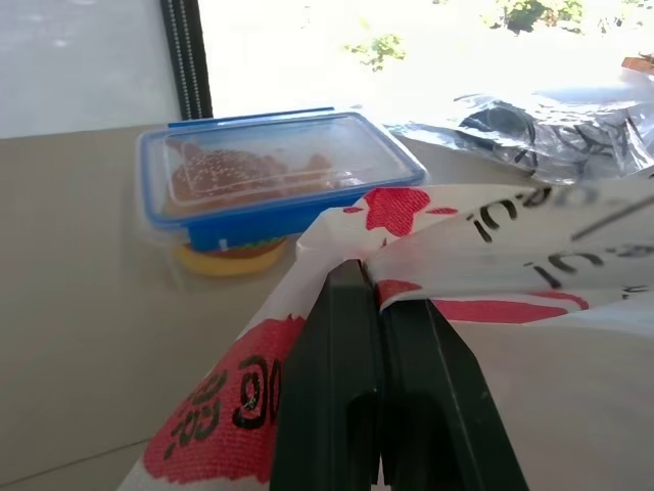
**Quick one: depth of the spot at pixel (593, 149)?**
17.5 inches.

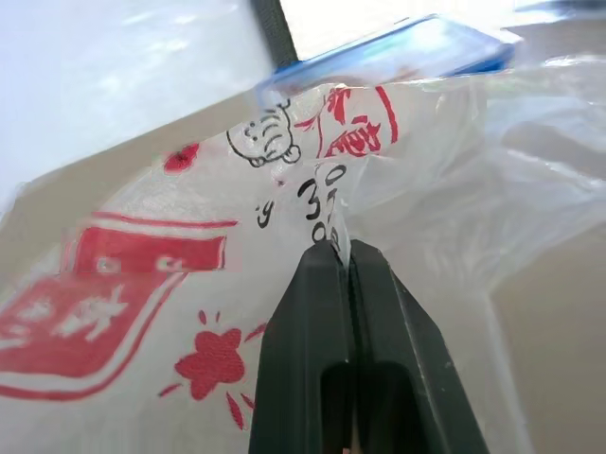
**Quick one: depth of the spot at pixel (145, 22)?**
23.3 inches.

